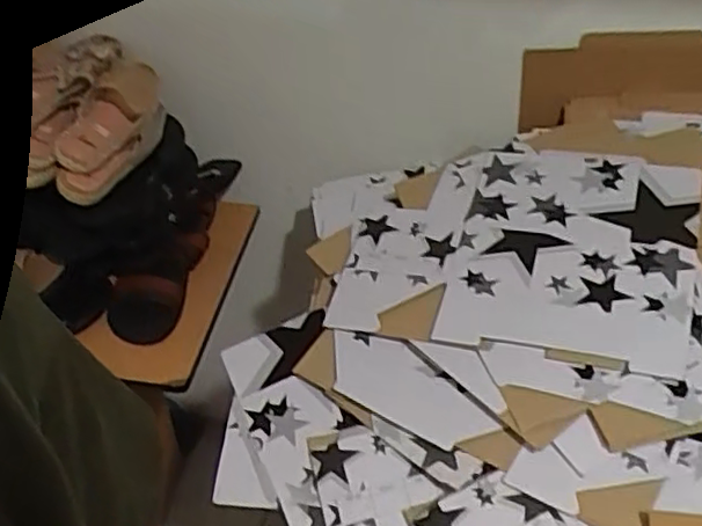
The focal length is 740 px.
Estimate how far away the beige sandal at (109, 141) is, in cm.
106.2
